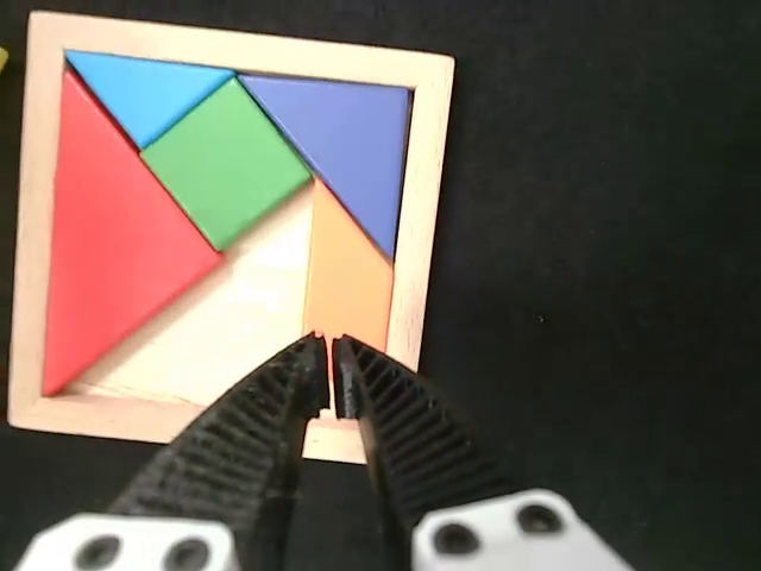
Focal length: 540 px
Estimate, in the real 3D scene, the distance from the light blue triangle at (149, 89) to the large red triangle at (113, 238). Answer in cm.
4.5 centimeters.

will need to grip the green square, how wide is it
Answer in cm.
3.6 centimeters.

how far away is the large red triangle at (113, 238) from the camera in this shot
Answer in cm.
16.2 centimeters.

Tell me the distance between the violet-blue triangle at (346, 132) and the green square at (227, 161). Answer in cm.
3.6 centimeters.

depth from camera for the light blue triangle at (149, 89)
Answer in cm.
15.8 centimeters.

